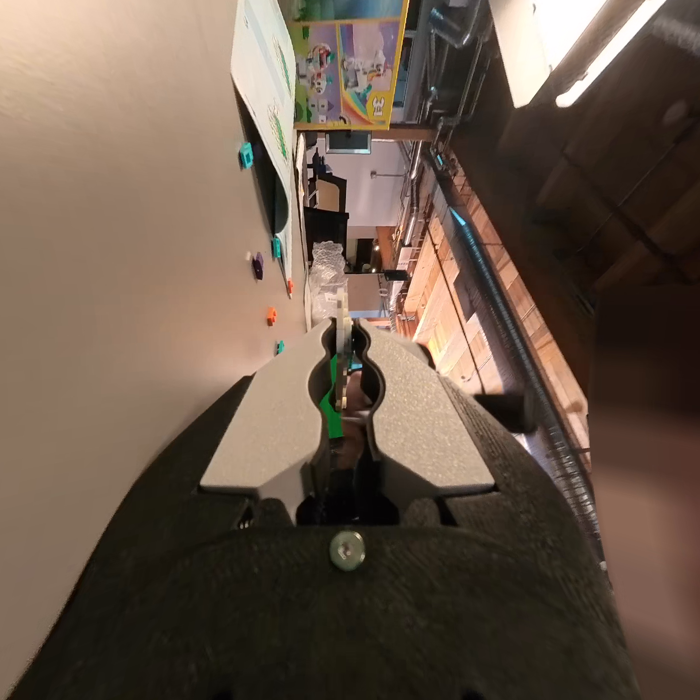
- point (407,411) depth (from camera) (m): 0.083
- nearer of point (578,111) and point (213,167): point (213,167)
- measured depth of point (134,162) (m): 0.071
- point (159,442) z-depth (m): 0.077
- deeper of point (207,465) and point (341,279): point (341,279)
- real distance point (134,162) to point (207,465) (m): 0.074
